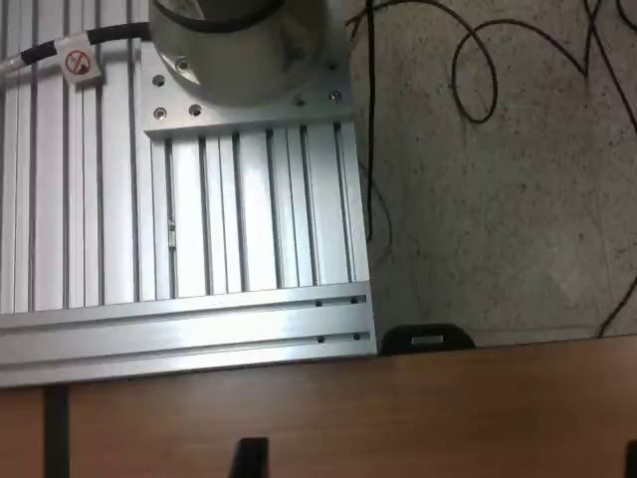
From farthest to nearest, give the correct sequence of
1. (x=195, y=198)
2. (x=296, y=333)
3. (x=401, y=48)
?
(x=401, y=48), (x=195, y=198), (x=296, y=333)

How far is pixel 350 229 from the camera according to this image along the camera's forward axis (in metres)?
0.516

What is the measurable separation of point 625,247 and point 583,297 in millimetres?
139

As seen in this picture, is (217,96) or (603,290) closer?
(217,96)

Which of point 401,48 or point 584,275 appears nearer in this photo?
point 584,275

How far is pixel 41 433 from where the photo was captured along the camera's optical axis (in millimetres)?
549

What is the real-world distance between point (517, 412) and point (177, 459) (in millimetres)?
299

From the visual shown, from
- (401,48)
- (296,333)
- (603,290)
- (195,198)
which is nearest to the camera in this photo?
(296,333)

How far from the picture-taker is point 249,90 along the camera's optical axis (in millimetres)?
505

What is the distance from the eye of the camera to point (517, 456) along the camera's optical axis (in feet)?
1.728

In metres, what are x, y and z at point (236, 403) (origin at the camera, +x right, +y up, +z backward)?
(-0.073, -0.146, -0.546)

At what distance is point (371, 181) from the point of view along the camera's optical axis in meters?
1.345

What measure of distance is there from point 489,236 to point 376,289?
0.266 metres

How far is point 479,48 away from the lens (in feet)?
4.566

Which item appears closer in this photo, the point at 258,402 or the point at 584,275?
the point at 258,402

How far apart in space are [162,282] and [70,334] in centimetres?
8.4

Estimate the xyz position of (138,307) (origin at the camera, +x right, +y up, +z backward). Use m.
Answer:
(-0.147, -0.055, -0.502)

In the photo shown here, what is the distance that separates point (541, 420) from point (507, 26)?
1.105 m

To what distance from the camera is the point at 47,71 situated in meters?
0.561

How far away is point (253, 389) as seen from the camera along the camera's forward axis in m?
0.548

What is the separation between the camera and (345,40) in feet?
1.764

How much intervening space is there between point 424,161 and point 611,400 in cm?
87.5

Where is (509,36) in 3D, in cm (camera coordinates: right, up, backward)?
(43.3, 46.3, -139.1)
